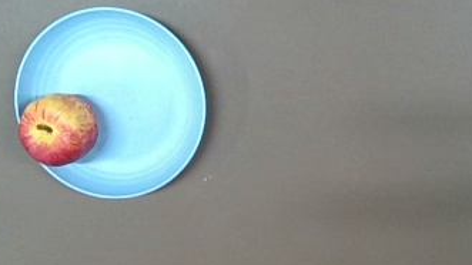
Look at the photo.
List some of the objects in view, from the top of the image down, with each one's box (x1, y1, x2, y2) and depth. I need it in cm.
blue plate: [14, 7, 207, 198]; 58.8 cm
red apple: [19, 94, 98, 167]; 54.0 cm

